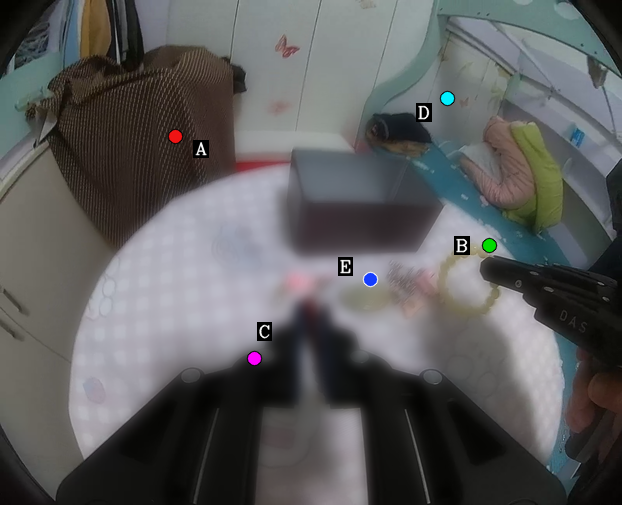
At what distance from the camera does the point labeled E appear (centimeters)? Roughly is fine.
about 22 centimetres
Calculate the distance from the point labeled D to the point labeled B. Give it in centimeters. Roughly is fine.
about 145 centimetres
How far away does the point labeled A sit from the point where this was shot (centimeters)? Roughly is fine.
about 44 centimetres
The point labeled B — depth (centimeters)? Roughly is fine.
about 29 centimetres
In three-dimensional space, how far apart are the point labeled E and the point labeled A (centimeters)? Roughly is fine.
about 52 centimetres
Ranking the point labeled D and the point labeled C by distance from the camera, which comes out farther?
the point labeled D
